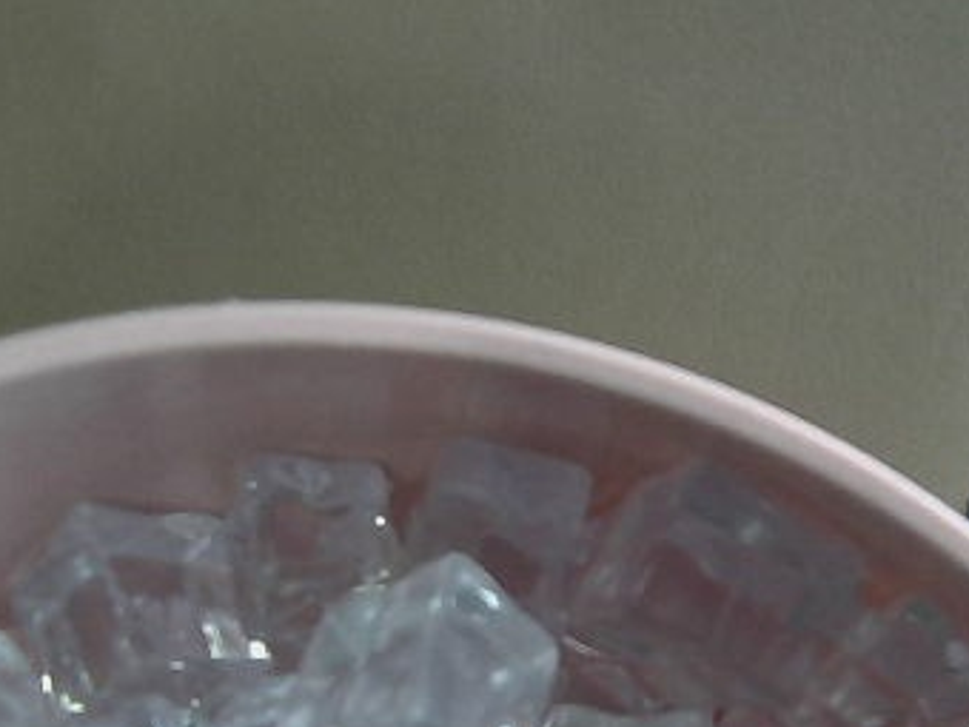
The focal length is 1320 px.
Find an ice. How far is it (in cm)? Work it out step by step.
Position in the image: (314, 537)
Opposite edges: (235, 567), (398, 540)
Size in the image = sqrt((398 - 235)^2 + (567 - 540)^2) = 165 px
True size ≈ 2.1 cm
Distance = focal length * true size / size in the image = 1320 * 2.1 / 165 = 16.8 cm
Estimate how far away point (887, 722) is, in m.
0.147
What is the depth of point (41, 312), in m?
0.211
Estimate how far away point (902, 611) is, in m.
0.143
